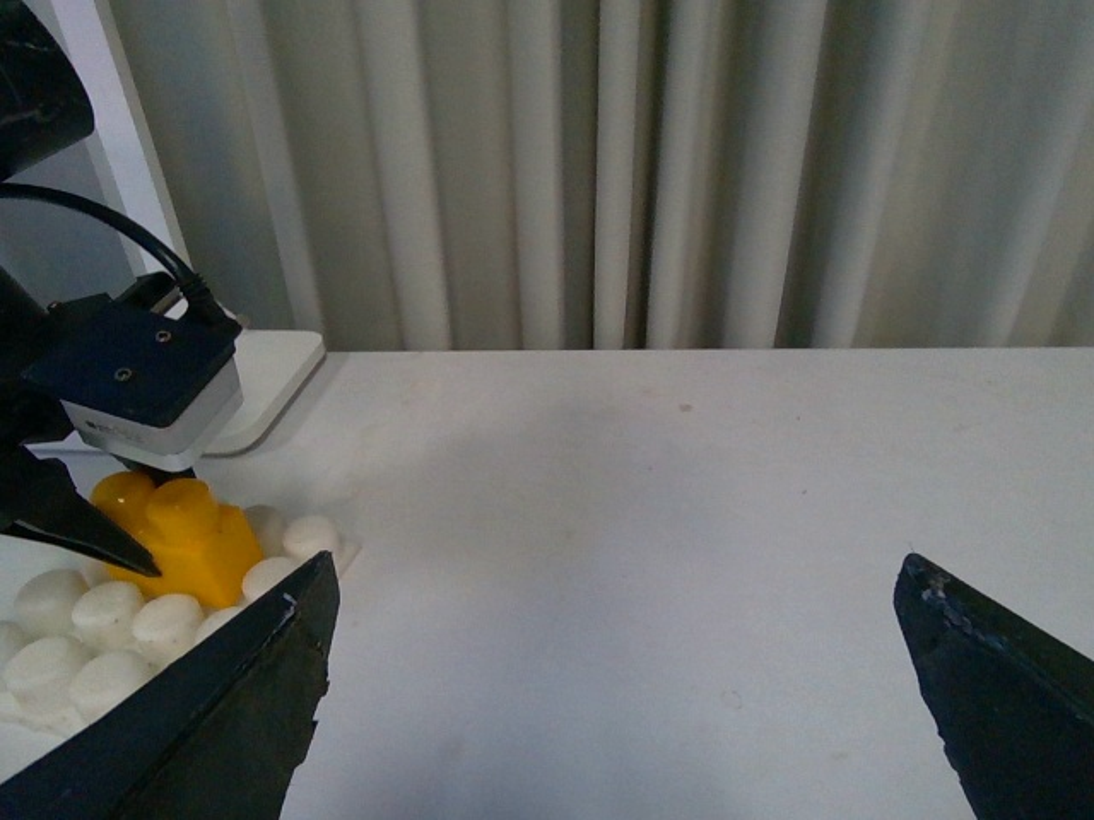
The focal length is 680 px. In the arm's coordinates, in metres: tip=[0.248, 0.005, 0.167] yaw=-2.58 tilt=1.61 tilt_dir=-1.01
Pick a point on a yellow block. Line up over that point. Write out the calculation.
Yellow block: at (199, 538)
Going straight down, the gripper lands: below the picture
Offset right in the picture ~ -0.155 m
Offset up in the picture ~ 0.144 m
Picture right, in the arm's axes = (cos(yaw), sin(yaw)) = (cos(-2.58), sin(-2.58)) = (-0.846, -0.533)
Picture up, in the arm's axes = (-sin(yaw), cos(yaw)) = (0.533, -0.846)
Move = offset right * picture right + offset up * picture up = -0.155 * (-0.846, -0.533) + 0.144 * (0.533, -0.846) = (0.208, -0.039) m
Goal = tip + move = (0.248, 0.005) + (0.208, -0.039) = (0.456, -0.034) m
Length of the move = sqrt(0.208**2 + (-0.039)**2) = 0.212 m
Lined up to begin with (within 0.02 m)? 0.212 >= 0.02, so no
